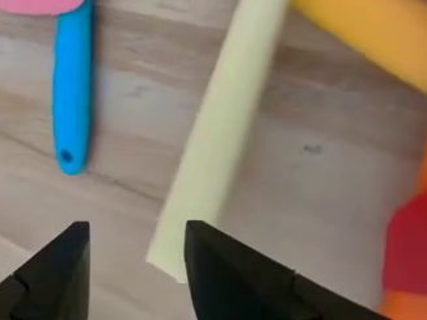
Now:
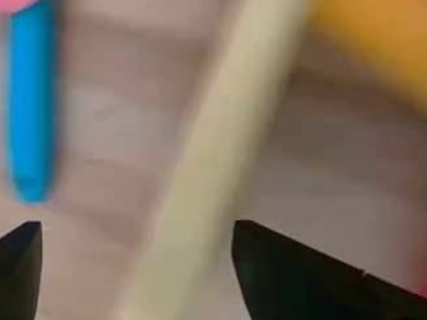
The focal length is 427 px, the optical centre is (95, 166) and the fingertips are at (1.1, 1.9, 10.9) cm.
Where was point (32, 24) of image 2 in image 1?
[75, 22]
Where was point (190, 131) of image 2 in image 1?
[199, 113]
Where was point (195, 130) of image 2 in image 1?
[202, 113]
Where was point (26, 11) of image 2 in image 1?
[70, 13]
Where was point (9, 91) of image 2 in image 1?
[55, 79]
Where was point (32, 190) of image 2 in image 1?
[71, 165]
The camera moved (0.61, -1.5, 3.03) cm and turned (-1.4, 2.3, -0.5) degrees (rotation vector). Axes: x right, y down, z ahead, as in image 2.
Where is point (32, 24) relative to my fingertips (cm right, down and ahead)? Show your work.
Same point in image 1: (75, 22)
Lens distortion: small
With the camera's turn undone = (75, 22) rotated by (1.4, -2.3, 0.5) degrees = (59, 10)
Disparity in x = 59 - 32 = 27 px
Pixels from centre = 59 - 95 = -36 px
Depth = (focal length × move right - pixels from centre × move ahead) / disparity = (427 × 0.61 - (-36) × 3.03) / 27 = (260.47 - (-109.08)) / 27 = 369.55 / 27 = 13.7 cm
Right of the camera = (x - centre x) × depth / focal length = (32 - 95) × 13.7 / 427 = -2.0 cm
Down from the camera = (y - centre y) × depth / focal length = (24 - 166) × 13.7 / 427 = -4.6 cm
Offset = (right, down, depth) - fingertips = (-2.0, -4.6, 13.7) - (1.1, 1.9, 10.9) = (-3.1, -6.5, 2.8) cm
Between the fingers? no
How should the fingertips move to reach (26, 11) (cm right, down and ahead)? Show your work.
Same point in image 1: (70, 13)
Lens distortion: small
With the camera's turn undone = (70, 13) rotated by (1.4, -2.3, 0.5) degrees = (54, 0)
Disparity in x = 54 - 26 = 28 px
Pixels from centre = 54 - 95 = -41 px
Depth = (focal length × move right - pixels from centre × move ahead) / disparity = (427 × 0.61 - (-41) × 3.03) / 28 = (260.47 - (-124.23)) / 28 = 384.7 / 28 = 13.7 cm
Right of the camera = (x - centre x) × depth / focal length = (26 - 95) × 13.7 / 427 = -2.2 cm
Down from the camera = (y - centre y) × depth / focal length = (11 - 166) × 13.7 / 427 = -5.0 cm
Offset = (right, down, depth) - fingertips = (-2.2, -5.0, 13.7) - (1.1, 1.9, 10.9) = (-3.3, -6.9, 2.8) cm
Between the fingers? no
